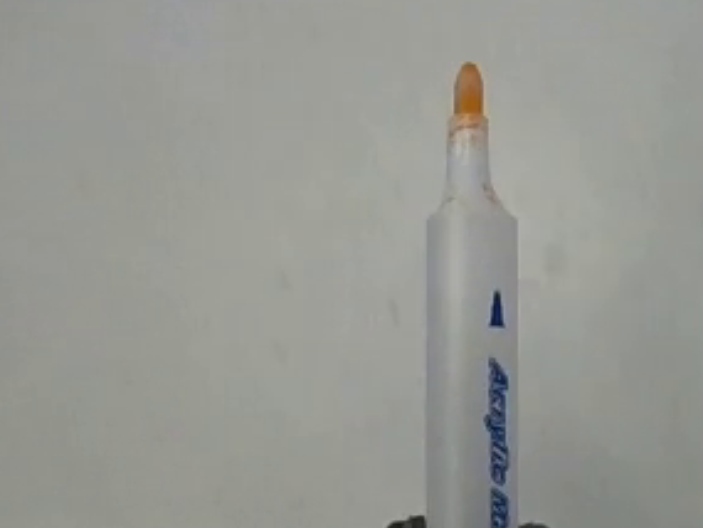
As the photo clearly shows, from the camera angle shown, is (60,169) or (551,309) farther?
(60,169)

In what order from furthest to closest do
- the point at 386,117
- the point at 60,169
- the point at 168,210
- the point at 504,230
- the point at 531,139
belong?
the point at 60,169, the point at 168,210, the point at 386,117, the point at 531,139, the point at 504,230

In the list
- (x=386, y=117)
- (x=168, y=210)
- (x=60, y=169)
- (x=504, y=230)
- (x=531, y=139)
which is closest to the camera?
(x=504, y=230)

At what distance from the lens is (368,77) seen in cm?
26.6

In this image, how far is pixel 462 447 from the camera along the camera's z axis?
12.0 cm

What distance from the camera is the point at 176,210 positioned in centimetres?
28.4

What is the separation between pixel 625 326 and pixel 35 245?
181mm

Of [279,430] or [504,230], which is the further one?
[279,430]

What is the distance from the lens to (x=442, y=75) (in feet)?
0.840

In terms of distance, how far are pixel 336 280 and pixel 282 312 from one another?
0.67 inches

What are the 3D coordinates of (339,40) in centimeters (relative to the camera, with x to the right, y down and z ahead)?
(-0.2, -6.0, 27.5)

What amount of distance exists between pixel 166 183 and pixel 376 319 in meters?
0.081

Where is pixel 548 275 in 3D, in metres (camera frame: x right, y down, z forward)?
(0.046, 0.003, 0.226)

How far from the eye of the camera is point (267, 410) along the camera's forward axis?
251 millimetres

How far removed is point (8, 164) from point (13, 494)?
10.3cm

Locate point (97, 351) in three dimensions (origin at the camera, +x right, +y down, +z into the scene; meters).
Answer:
(-0.071, 0.025, 0.283)

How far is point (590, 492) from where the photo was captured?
20.6cm

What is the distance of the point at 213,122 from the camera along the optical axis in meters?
0.287

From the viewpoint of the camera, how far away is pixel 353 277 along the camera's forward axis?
9.86 inches

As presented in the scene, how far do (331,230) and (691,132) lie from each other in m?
0.093

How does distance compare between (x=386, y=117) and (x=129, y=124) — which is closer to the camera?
(x=386, y=117)

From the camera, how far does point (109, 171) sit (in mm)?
300

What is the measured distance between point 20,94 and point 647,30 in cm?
19.7
